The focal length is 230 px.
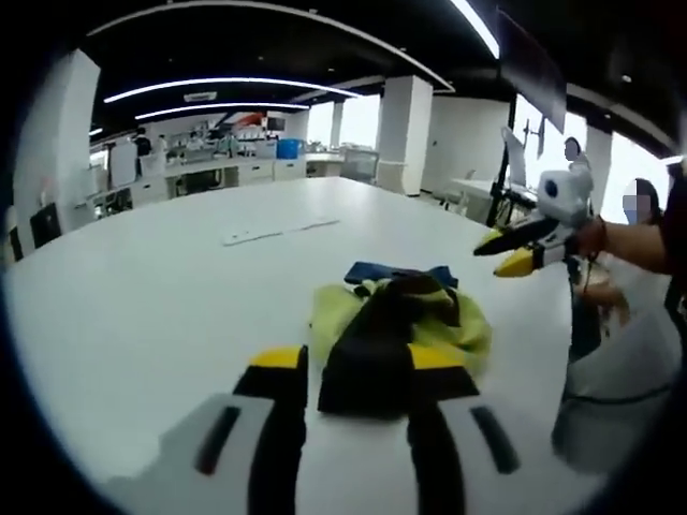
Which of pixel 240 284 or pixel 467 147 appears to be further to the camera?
pixel 467 147

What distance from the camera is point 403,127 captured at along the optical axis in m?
3.900

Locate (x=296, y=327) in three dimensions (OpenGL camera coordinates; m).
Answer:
(-0.064, -0.086, -0.247)

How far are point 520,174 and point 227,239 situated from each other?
1084 millimetres

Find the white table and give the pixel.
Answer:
(140,290)

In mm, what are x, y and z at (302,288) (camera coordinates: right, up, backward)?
(-72, -49, -316)

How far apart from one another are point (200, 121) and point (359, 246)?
7.011 m

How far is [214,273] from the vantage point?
1.051ft

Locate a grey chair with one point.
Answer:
[617,386]

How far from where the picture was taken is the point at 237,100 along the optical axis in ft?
15.721

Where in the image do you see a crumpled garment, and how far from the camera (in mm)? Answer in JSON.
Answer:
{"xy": [399, 327], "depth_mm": 199}

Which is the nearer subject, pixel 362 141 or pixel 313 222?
pixel 313 222

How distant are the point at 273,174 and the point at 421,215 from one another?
6.697 ft

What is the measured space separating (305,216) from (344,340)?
18.20 inches

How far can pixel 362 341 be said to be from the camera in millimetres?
178

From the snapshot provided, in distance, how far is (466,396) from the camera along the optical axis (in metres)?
0.063

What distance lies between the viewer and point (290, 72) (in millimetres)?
3736

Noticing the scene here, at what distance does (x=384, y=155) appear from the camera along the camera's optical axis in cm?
440.0

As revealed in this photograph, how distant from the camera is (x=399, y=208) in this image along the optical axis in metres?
0.747

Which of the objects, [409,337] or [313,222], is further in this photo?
[313,222]
